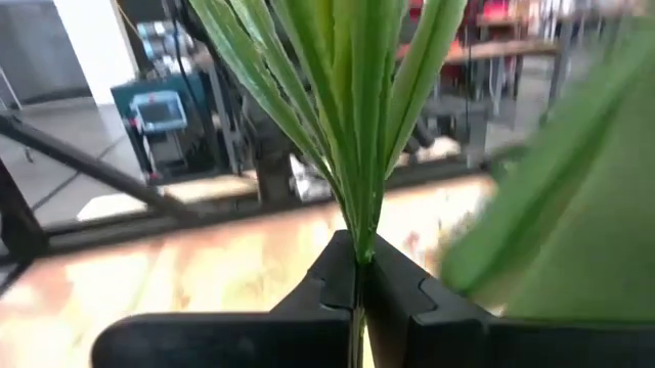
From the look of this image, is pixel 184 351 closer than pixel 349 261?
Yes

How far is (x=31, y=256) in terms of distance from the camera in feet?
1.513

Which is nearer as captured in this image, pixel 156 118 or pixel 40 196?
pixel 156 118

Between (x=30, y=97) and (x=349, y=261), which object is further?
(x=30, y=97)

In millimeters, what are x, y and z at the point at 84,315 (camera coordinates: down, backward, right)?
(145, -365, -273)

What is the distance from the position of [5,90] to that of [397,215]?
5.534 m

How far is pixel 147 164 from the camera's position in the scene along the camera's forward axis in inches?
98.70

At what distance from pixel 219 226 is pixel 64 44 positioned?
4.926 meters

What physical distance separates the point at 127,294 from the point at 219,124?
89.24 inches

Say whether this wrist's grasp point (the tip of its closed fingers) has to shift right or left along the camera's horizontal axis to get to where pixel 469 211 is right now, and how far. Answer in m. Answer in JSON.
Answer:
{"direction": "right", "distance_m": 0.189}

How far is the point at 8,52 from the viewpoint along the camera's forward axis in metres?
3.872

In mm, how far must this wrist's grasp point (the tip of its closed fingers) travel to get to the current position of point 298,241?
346

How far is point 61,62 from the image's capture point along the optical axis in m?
4.027

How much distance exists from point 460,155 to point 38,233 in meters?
0.672

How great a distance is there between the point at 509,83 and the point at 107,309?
423.6cm

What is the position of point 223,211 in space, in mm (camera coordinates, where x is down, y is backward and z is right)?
(38, -504, -160)

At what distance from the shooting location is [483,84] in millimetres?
3488

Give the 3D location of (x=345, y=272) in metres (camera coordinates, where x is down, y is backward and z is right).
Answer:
(0.019, -0.074, 0.004)

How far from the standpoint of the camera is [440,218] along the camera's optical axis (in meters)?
0.460

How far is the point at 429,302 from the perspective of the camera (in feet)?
0.202

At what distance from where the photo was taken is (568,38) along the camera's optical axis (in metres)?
2.837

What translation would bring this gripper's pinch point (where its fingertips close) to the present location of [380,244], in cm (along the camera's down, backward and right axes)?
(-0.2, 1.8, 0.4)

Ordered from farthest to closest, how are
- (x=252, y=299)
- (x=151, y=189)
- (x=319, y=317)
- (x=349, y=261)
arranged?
(x=151, y=189) > (x=252, y=299) > (x=349, y=261) > (x=319, y=317)

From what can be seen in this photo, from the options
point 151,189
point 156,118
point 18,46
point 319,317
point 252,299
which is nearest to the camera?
point 319,317

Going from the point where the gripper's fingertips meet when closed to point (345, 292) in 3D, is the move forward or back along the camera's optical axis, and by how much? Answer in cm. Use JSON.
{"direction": "back", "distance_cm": 4.5}

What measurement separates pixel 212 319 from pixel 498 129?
11.476ft

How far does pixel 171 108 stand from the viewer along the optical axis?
7.368ft
